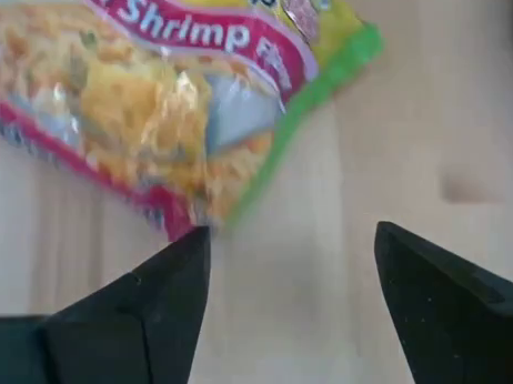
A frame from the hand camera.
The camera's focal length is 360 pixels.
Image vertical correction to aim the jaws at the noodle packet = Up
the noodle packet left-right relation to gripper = Left
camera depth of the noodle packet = 121 millimeters
